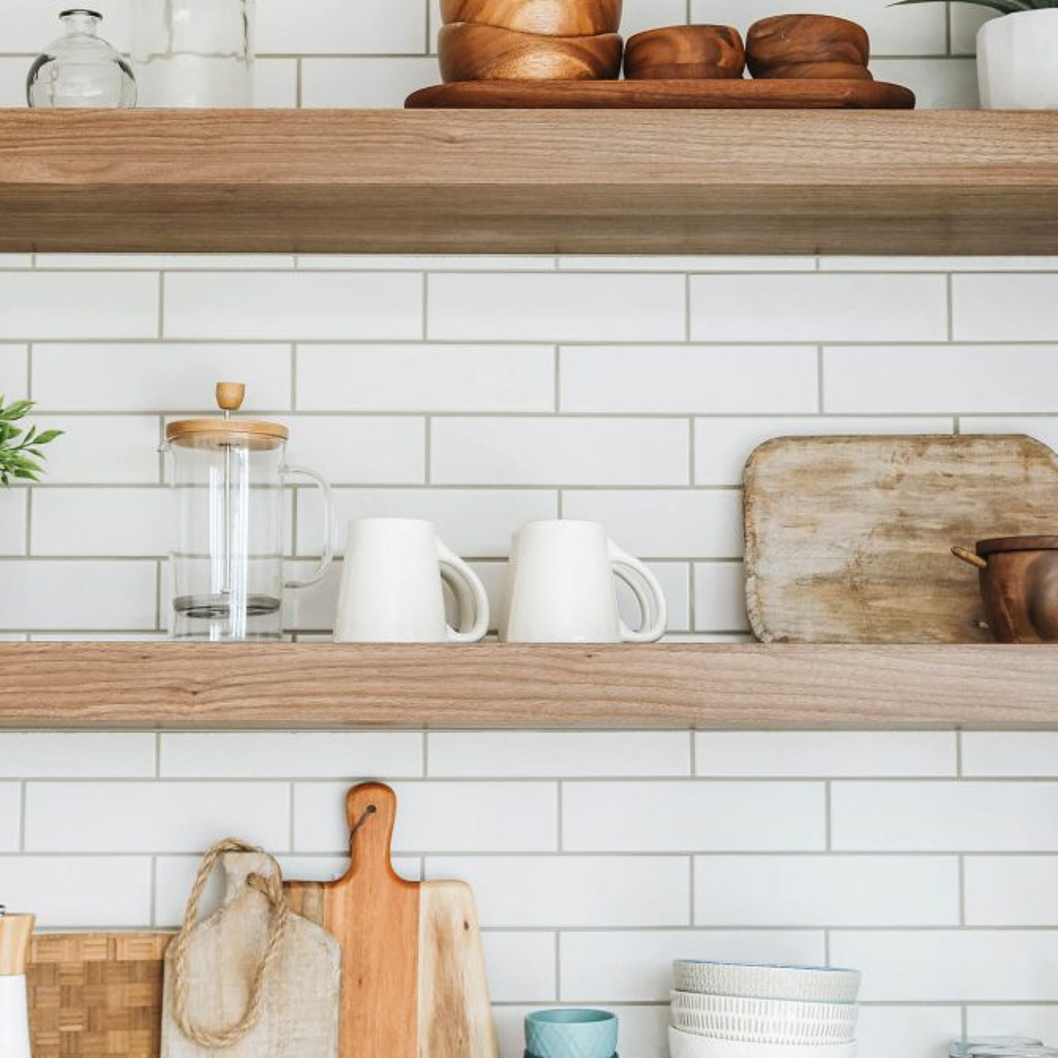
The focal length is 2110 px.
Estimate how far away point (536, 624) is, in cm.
181.9
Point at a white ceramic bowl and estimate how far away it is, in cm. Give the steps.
Location: (765, 1019)
Endpoints: (673, 1012), (855, 1025)
Apparent size = √((855 - 673)² + (1025 - 1012)²) = 182 px
Actual size ≈ 15.8 cm
Distance = focal length × actual size / apparent size = 2110 × 15.8 / 182 = 183.2 cm
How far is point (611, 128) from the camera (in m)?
1.789
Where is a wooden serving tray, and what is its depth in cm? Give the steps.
Location: (660, 98)
Endpoints: (405, 103), (911, 93)
Apparent size = √((911 - 405)² + (103 - 93)²) = 506 px
Actual size ≈ 43.8 cm
Distance = focal length × actual size / apparent size = 2110 × 43.8 / 506 = 182.6 cm
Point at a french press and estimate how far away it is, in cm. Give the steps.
Location: (232, 525)
Endpoints: (229, 641), (232, 382)
Apparent size = √((232 - 229)² + (641 - 382)²) = 259 px
Actual size ≈ 23.1 cm
Distance = focal length × actual size / apparent size = 2110 × 23.1 / 259 = 188.2 cm
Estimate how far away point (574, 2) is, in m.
1.854
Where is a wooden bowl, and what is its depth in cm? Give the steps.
Location: (525, 56)
Endpoints: (438, 51), (619, 59)
Apparent size = √((619 - 438)² + (59 - 51)²) = 181 px
Actual size ≈ 15.9 cm
Distance = focal length × actual size / apparent size = 2110 × 15.9 / 181 = 185.4 cm
